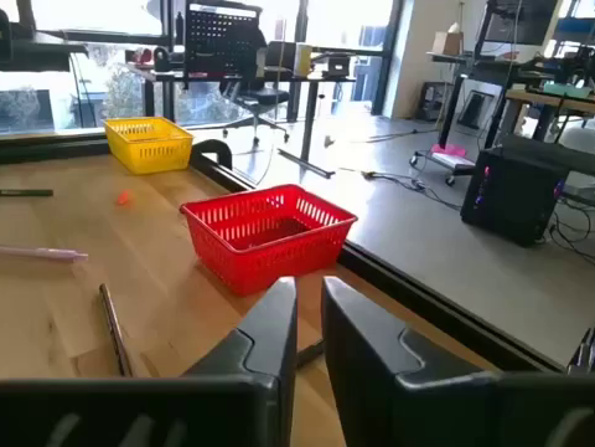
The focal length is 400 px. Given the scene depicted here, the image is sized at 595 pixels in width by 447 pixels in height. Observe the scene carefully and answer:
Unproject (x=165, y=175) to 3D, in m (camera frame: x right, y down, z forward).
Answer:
(-0.211, -0.076, 0.629)

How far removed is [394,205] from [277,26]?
2391 mm

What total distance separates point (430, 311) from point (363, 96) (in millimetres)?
5562

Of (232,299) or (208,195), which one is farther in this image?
(208,195)

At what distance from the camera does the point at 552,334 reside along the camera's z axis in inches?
71.25

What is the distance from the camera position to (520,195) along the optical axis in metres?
2.563

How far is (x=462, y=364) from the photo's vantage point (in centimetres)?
6.4

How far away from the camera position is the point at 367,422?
70mm

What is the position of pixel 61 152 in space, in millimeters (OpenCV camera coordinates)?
(-398, -120, 651)

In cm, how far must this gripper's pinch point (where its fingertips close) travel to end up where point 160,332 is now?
25.0

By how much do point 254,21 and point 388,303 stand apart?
2.470 metres

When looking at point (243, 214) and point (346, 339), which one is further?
point (243, 214)

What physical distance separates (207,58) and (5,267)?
2266 mm

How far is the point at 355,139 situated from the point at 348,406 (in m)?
4.624

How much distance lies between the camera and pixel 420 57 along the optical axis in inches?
218.98

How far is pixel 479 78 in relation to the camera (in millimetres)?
3119

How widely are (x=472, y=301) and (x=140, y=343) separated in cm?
192.4

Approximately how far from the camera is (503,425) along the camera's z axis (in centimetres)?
3.7

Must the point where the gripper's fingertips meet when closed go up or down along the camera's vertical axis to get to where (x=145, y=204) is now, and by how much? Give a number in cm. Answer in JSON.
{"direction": "up", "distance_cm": 4.5}

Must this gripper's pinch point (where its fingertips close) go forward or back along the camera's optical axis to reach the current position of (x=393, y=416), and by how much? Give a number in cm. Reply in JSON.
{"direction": "back", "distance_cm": 5.1}

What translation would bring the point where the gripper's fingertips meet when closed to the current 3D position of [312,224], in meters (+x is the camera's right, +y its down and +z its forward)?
(0.013, -0.018, 0.362)

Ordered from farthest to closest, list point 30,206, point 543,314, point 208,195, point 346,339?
point 543,314, point 208,195, point 30,206, point 346,339

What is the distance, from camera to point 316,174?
3.403m

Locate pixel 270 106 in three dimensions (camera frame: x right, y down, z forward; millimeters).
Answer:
(-274, -1180, 4042)

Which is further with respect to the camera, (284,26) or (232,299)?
(284,26)

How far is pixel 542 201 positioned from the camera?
247.5cm

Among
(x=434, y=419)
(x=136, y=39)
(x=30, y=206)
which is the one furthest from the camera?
(x=136, y=39)
